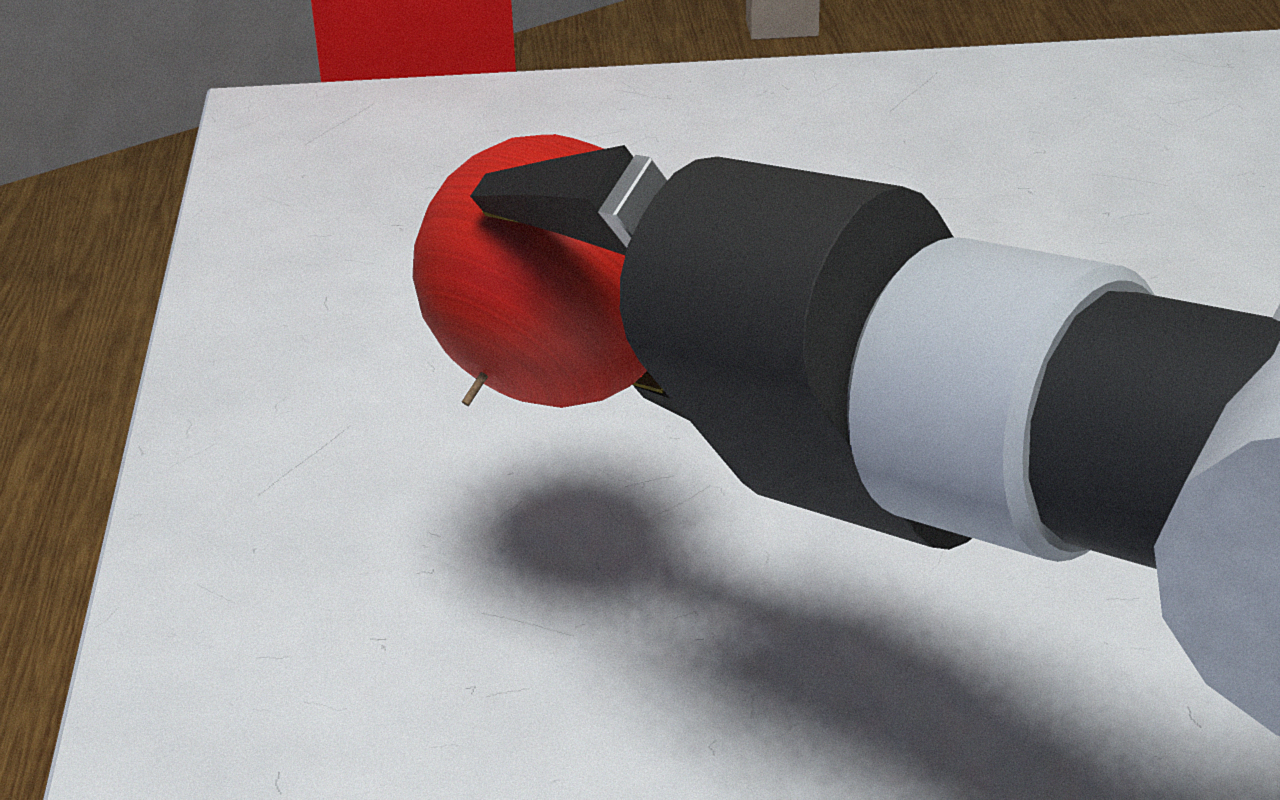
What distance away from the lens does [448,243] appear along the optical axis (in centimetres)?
56.0

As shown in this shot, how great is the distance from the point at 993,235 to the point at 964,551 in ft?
0.710

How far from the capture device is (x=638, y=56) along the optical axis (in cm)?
314.9

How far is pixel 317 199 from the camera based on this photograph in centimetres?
89.8

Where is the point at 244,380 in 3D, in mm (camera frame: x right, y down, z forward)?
(-151, -7, 778)

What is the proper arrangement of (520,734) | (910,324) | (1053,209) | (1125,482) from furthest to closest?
(1053,209)
(520,734)
(910,324)
(1125,482)

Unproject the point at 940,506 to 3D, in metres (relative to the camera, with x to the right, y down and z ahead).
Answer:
(0.069, 0.024, 0.466)

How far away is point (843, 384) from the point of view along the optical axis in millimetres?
472

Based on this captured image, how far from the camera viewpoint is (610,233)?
504 millimetres

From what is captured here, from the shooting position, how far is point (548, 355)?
21.98 inches

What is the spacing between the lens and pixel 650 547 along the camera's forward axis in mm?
687

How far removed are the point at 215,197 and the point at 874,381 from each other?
50.6cm

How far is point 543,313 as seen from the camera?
1.809ft

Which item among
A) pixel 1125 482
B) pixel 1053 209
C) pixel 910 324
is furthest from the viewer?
pixel 1053 209

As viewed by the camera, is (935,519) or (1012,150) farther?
(1012,150)

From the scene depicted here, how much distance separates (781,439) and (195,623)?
0.811ft

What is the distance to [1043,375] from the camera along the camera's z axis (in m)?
0.443

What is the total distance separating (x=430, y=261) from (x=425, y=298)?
1.2cm

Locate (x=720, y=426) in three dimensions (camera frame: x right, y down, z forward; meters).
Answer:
(0.020, 0.007, 0.516)

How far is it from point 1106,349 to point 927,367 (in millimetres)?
40

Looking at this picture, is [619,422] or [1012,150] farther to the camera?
[1012,150]

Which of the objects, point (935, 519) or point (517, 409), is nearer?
point (935, 519)

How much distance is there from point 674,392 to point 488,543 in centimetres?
19.5
